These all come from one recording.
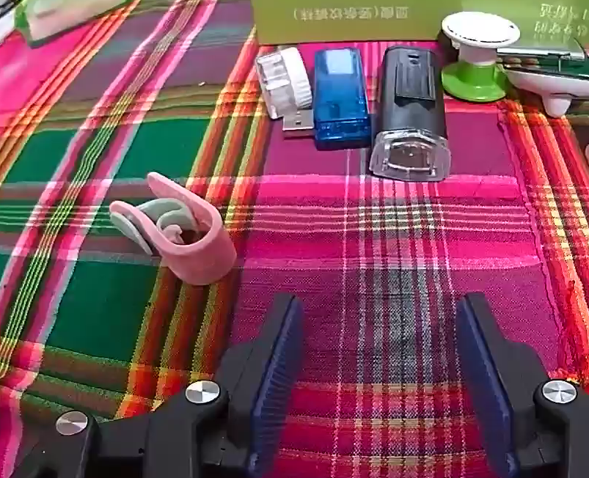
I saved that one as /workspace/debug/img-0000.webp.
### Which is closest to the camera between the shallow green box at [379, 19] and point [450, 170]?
Point [450, 170]

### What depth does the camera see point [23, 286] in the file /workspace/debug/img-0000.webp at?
About 15.4 centimetres

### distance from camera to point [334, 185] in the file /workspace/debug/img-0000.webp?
About 16.1 centimetres

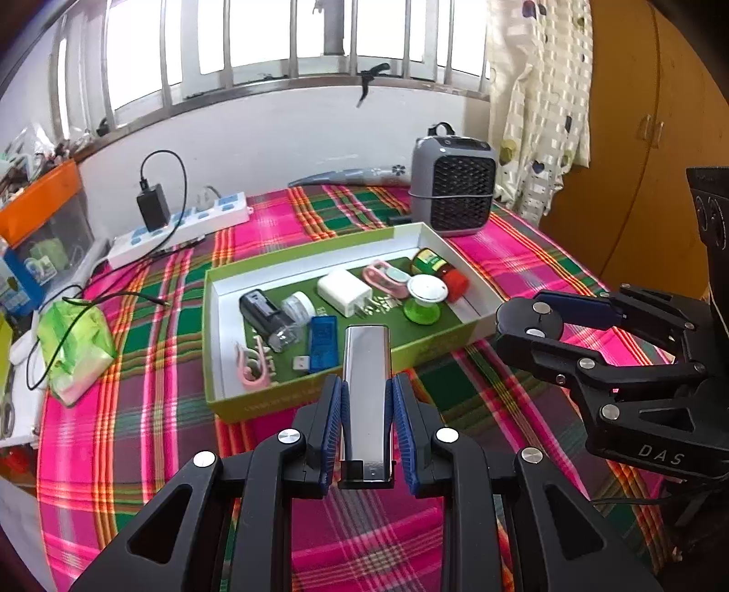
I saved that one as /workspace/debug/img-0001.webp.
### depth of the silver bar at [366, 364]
About 12.4 centimetres

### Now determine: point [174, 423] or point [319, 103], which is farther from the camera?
Point [319, 103]

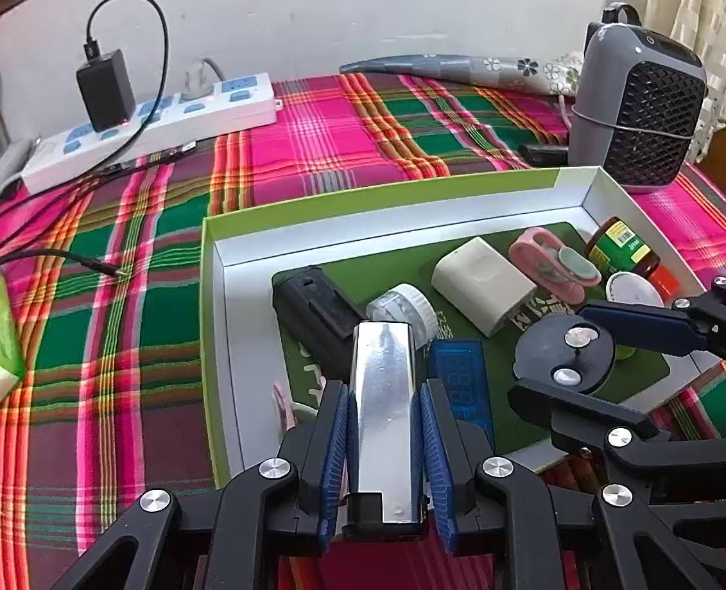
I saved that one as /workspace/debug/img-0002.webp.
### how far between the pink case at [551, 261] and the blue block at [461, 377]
About 8.2 centimetres

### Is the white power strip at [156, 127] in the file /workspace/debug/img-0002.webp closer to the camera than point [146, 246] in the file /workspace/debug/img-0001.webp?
Yep

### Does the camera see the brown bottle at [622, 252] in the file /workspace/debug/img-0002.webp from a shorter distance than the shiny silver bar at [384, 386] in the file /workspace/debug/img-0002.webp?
Nope

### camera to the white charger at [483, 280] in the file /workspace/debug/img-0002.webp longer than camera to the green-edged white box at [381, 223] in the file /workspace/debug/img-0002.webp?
Nope

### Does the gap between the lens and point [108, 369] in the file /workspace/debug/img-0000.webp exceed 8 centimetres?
Yep

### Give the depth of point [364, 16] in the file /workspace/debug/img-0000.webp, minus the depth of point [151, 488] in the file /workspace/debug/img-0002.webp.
7.6 centimetres

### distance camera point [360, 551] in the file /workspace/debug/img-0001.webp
About 11.9 centimetres

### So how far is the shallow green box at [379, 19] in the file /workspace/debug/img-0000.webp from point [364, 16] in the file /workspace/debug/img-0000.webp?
About 0.8 centimetres

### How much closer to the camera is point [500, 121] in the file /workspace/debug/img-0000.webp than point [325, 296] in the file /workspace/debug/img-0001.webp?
8.4 centimetres

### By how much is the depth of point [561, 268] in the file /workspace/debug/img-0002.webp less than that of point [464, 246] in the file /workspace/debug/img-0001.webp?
15.8 centimetres

